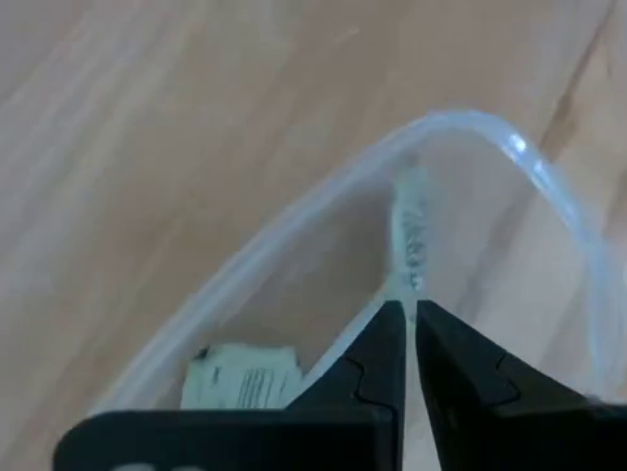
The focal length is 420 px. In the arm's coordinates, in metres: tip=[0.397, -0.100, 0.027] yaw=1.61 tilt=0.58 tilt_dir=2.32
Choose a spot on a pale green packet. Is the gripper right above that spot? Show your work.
Pale green packet: pixel (406, 236)
Where the gripper would land: (357, 300)
Error right in the picture ≈ 0.012 m
Error up in the picture ≈ 0.021 m
Picture right, in the arm's axes = (cos(yaw), sin(yaw)) = (cos(1.61), sin(1.61)) = (-0.039, 0.999)
Picture up, in the arm's axes = (-sin(yaw), cos(yaw)) = (-0.999, -0.039)
Move = error right × picture right + error up × picture up = 0.012 × (-0.039, 0.999) + 0.021 × (-0.999, -0.039) = (-0.021, 0.011) m
New position = tip + move = (0.397, -0.100) + (-0.021, 0.011) = (0.376, -0.089) m
Length of the move = √((-0.021)² + 0.011²) = 0.024 m
Lined up (within 0.02 m)? 0.024 ≥ 0.02, so no
